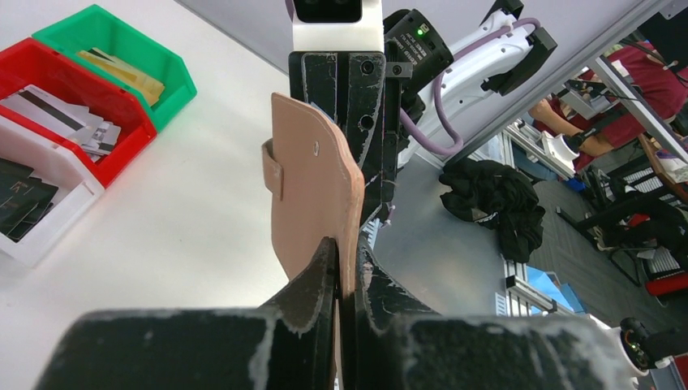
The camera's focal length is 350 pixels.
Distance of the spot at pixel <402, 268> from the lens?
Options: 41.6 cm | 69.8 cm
69.8 cm
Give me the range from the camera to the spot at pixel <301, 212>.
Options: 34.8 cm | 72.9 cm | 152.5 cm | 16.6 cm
16.6 cm
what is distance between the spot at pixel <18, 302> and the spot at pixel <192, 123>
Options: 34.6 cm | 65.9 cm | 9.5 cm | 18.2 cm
34.6 cm
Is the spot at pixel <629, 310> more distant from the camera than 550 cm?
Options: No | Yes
No
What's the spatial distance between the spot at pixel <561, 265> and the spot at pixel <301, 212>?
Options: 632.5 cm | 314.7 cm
314.7 cm
